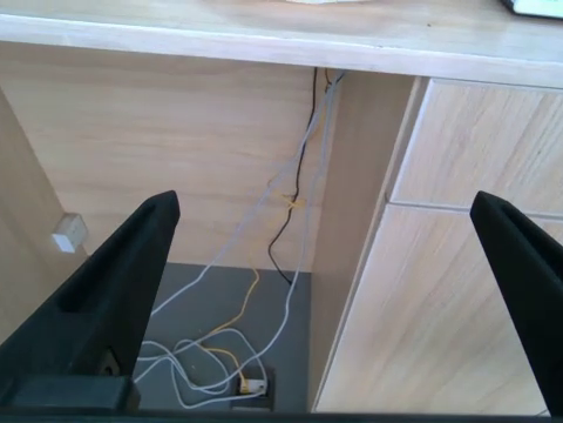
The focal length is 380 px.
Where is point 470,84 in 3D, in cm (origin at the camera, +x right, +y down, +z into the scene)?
(13.0, -8.7, 26.6)

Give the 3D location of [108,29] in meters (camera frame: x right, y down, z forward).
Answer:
(-0.110, -0.115, 0.260)

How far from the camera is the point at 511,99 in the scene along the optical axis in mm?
270

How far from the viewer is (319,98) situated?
0.84m

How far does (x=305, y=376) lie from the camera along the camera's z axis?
42.54 inches

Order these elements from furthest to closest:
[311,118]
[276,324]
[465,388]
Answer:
[276,324], [311,118], [465,388]

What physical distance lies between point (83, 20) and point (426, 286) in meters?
0.40

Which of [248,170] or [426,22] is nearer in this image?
[426,22]

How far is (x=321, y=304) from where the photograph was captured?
837 millimetres

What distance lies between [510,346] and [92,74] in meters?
0.93

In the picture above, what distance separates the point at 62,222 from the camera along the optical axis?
1.16 m

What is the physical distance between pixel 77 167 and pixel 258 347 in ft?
2.26

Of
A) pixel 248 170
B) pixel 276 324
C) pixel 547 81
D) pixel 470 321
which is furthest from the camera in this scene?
pixel 276 324

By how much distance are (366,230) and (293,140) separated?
0.56 meters

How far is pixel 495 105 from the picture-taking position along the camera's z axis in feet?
0.90

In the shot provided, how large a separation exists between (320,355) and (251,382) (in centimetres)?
36.6

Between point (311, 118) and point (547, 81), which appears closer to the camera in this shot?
point (547, 81)

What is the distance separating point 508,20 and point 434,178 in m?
0.14

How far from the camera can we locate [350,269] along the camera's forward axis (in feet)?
1.60

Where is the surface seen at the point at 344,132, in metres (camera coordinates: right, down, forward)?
(0.113, -0.140, 0.700)

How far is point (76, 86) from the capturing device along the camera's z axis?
0.90m

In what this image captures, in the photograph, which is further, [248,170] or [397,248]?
[248,170]

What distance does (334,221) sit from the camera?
2.349 feet
